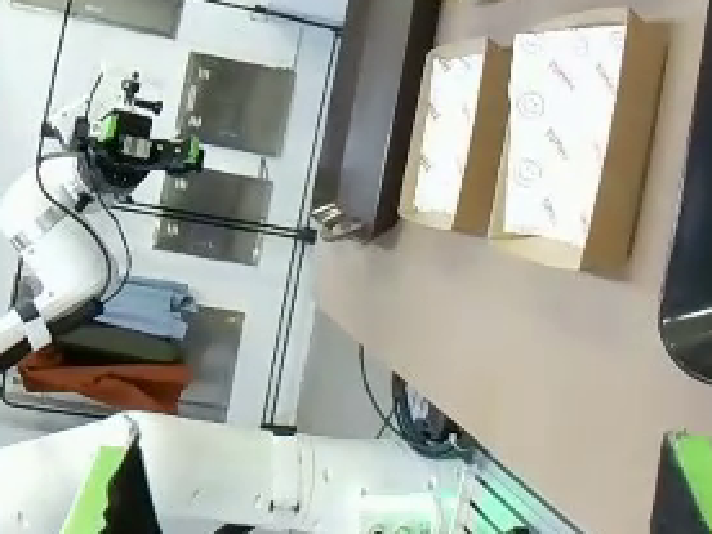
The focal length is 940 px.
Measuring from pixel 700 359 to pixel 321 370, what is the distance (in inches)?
143.99

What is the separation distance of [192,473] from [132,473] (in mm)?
865

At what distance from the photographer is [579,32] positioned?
516 mm

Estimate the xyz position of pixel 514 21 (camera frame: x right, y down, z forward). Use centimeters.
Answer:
(11.9, -18.3, 67.9)

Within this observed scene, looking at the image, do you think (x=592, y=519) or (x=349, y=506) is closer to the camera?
(x=592, y=519)

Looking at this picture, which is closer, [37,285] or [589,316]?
[589,316]

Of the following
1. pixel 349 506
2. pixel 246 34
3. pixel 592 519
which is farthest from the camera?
pixel 246 34

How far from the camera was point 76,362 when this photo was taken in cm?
391.3

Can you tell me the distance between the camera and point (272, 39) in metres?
4.142

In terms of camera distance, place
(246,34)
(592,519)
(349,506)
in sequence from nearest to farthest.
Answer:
(592,519) → (349,506) → (246,34)

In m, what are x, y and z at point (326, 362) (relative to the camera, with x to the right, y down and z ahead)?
(-0.127, 0.405, 3.955)

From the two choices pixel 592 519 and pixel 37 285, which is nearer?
pixel 592 519

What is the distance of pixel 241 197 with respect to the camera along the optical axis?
4194 mm

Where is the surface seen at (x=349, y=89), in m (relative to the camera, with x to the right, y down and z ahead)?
(-0.008, -0.212, 1.105)

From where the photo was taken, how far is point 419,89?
2.831ft

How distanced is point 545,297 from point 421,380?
0.697ft

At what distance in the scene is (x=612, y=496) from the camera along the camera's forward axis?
460 millimetres

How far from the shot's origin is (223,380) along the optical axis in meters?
4.264

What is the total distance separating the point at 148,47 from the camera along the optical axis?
4.025m

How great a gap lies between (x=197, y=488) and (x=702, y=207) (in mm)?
703

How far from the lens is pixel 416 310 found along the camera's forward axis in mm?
787

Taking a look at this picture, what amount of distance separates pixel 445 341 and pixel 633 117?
288mm

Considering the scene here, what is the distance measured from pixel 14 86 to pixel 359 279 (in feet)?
11.214
